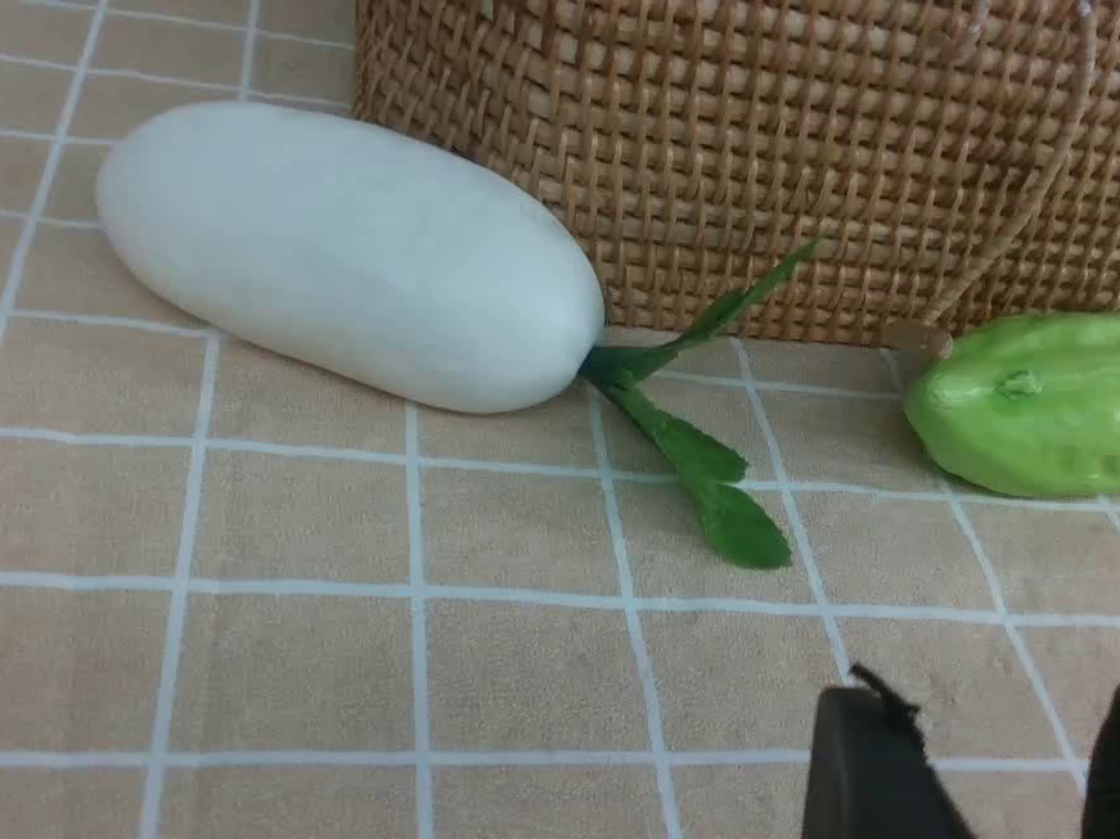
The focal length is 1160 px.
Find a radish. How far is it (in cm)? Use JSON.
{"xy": [349, 256], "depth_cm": 28.5}
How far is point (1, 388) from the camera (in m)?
0.279
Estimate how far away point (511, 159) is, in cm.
29.7
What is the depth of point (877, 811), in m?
0.088
